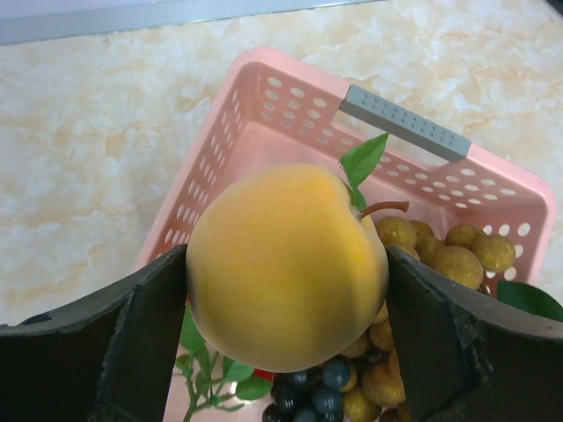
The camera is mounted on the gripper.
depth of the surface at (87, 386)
7.2 cm

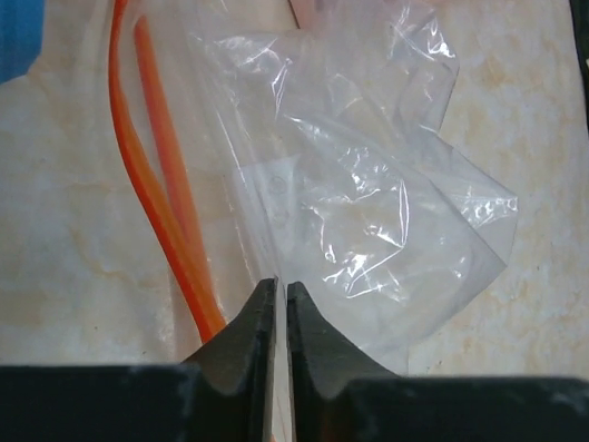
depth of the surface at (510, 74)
42.8 cm

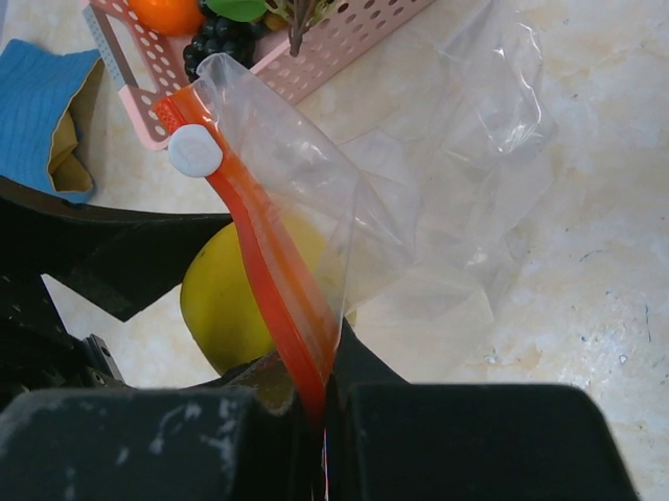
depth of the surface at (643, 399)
26.7 cm

